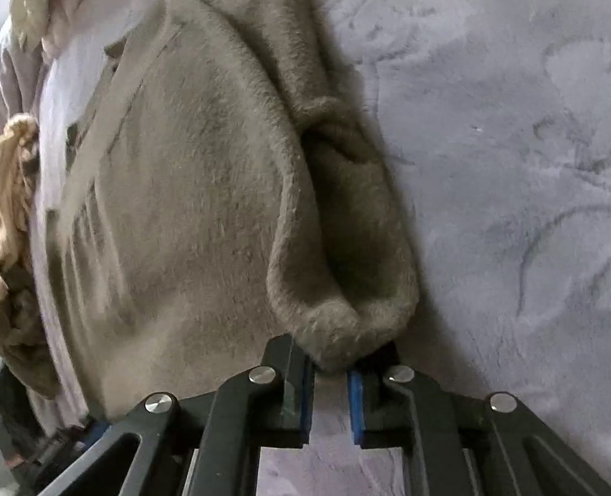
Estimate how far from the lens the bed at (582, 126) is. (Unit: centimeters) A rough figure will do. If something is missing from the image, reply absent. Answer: 6 centimeters
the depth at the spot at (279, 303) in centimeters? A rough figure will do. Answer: 10 centimeters
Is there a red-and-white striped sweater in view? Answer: no
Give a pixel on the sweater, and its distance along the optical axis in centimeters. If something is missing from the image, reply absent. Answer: (194, 191), 16 centimeters
